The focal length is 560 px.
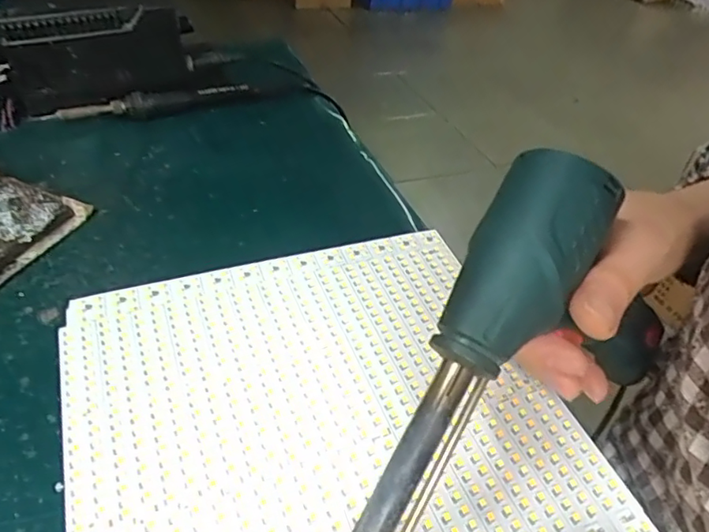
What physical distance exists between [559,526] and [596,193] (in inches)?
5.74

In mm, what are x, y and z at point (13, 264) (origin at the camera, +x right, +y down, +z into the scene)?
(-220, -1, 359)

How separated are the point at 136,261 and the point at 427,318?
0.203 metres

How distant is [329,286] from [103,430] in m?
0.144

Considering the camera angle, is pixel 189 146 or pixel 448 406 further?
pixel 189 146

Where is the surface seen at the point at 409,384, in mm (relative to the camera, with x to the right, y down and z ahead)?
(29, 62, 290)

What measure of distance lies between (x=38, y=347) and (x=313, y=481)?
0.186 m

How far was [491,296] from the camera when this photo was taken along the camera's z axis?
19.8 cm

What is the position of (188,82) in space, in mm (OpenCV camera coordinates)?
(-152, -168, 508)

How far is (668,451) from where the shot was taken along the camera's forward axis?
26.0 cm

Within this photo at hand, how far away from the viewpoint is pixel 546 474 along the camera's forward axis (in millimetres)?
259

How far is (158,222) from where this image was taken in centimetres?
40.9

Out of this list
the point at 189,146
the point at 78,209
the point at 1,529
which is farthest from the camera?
the point at 189,146

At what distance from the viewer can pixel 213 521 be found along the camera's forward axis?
23.2cm

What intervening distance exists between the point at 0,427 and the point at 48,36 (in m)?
0.327

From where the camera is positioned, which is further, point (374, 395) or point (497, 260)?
point (374, 395)

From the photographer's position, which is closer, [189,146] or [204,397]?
[204,397]

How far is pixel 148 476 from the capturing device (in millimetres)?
244

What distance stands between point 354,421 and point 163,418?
3.60 inches

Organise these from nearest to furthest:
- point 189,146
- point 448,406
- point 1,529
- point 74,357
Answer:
point 448,406, point 1,529, point 74,357, point 189,146

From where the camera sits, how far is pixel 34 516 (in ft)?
0.836

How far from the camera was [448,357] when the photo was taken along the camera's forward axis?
0.200m

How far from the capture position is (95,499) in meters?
0.235
